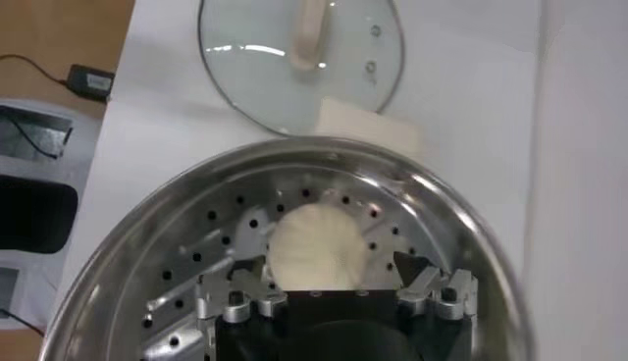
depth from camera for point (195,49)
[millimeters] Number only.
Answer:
422
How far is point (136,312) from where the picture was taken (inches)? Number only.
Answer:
9.2
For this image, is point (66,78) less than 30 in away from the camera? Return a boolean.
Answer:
false
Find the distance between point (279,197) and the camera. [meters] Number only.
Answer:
0.267
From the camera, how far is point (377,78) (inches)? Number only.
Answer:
18.0
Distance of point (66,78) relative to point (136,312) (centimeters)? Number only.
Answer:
111.0
